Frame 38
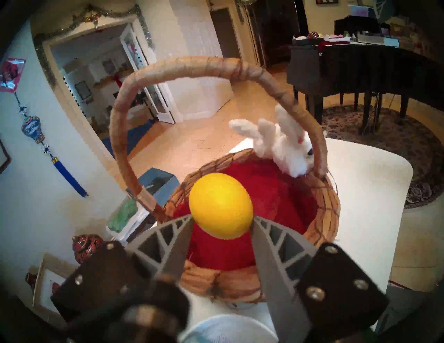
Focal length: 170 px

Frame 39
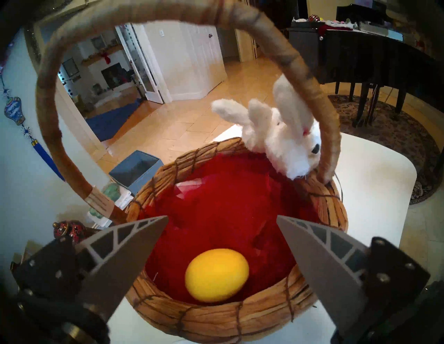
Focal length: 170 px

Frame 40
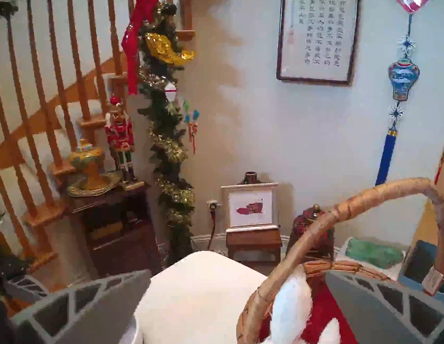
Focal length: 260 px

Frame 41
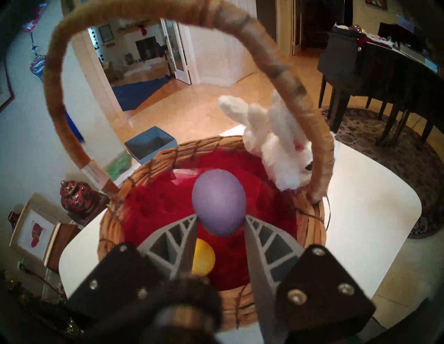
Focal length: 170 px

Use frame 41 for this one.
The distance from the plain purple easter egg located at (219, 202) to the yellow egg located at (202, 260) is 0.05m.
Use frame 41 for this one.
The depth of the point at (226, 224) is 0.12m.
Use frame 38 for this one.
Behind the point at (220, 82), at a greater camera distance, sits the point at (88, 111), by 1.15m.
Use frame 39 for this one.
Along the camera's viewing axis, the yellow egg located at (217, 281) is 0.12m out.
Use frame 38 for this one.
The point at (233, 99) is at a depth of 3.65m.
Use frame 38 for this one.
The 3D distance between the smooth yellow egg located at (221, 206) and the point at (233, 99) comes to 3.91m.
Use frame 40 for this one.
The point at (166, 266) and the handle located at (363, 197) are 1.51m apart.
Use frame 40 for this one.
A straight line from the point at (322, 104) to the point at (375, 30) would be 0.41m long.
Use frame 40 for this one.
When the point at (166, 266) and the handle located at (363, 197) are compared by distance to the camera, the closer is the handle located at (363, 197).
